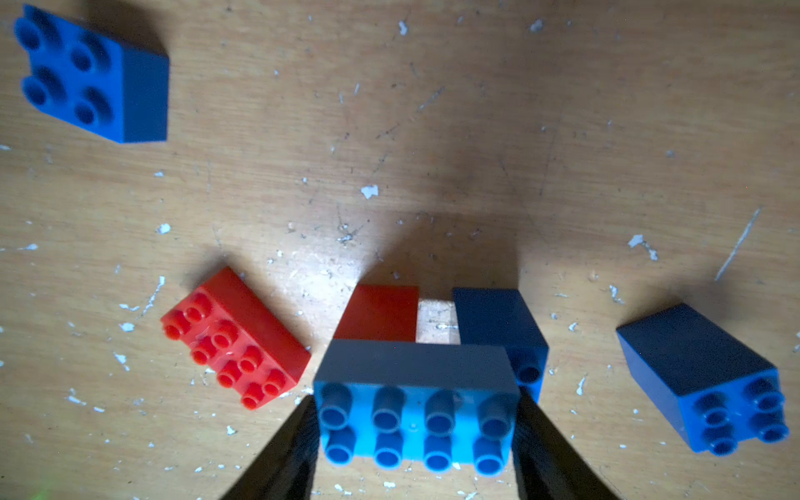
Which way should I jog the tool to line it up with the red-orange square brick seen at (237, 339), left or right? Should be left.
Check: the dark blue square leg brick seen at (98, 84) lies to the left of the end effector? Yes.
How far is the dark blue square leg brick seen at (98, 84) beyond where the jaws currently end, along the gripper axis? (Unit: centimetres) 4.6 centimetres or so.
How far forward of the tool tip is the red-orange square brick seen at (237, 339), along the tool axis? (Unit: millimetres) I'd say 38 millimetres.
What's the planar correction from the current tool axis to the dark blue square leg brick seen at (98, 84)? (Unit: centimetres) The gripper should go 10.6 centimetres to the left and 9.2 centimetres up.
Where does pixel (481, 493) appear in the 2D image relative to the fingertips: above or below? In the 2D image, pixel (481, 493) is below the fingertips.
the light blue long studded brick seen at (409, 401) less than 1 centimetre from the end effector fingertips No.
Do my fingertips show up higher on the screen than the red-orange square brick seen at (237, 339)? No.
